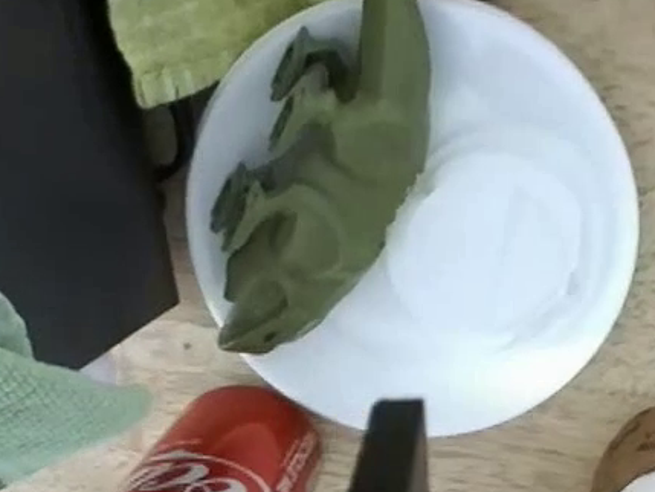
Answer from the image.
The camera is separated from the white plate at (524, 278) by 41.2 cm.
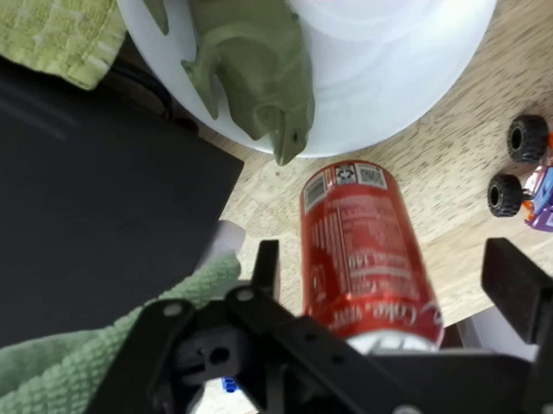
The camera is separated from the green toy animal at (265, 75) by 18.9 cm.
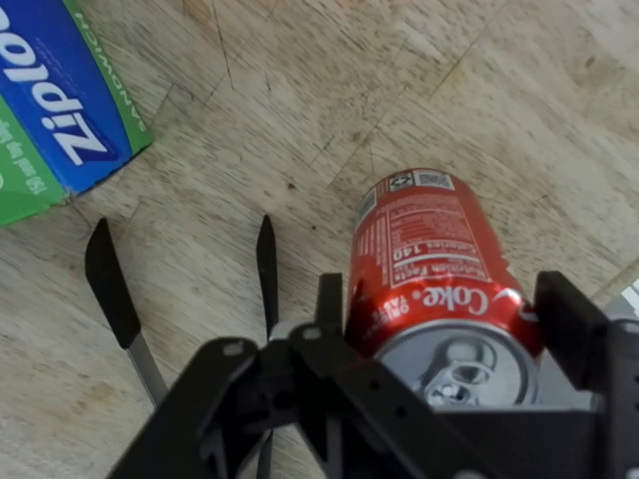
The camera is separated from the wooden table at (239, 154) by 24.5 cm.
